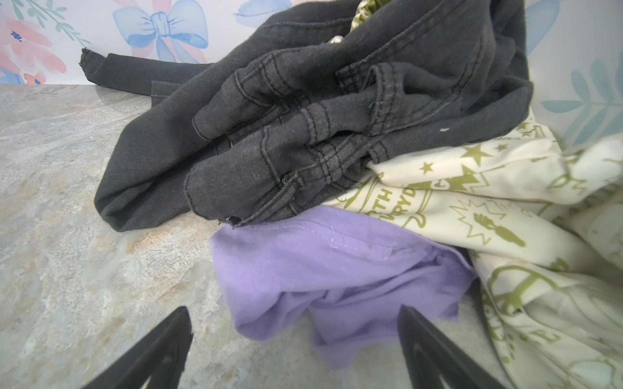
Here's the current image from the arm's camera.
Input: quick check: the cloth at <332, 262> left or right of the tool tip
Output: right
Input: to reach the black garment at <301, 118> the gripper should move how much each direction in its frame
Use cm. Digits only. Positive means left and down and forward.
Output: (-0.5, -6.9, 5.8)
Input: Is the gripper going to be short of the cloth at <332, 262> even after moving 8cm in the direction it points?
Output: nope
